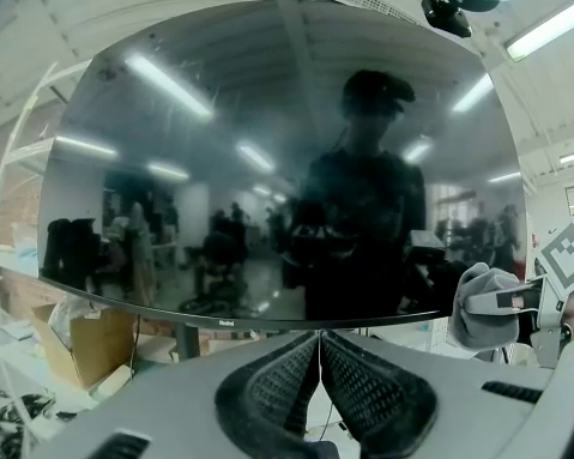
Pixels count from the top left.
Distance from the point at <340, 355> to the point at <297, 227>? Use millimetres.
172 mm.

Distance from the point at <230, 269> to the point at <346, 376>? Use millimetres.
209 mm.

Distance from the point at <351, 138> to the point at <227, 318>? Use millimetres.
310 mm.

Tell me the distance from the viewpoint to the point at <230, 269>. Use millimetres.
249 mm.

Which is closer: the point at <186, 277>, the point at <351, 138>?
The point at <351, 138>.

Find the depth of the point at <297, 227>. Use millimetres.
234 mm.

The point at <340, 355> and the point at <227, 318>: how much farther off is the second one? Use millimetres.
169 mm.

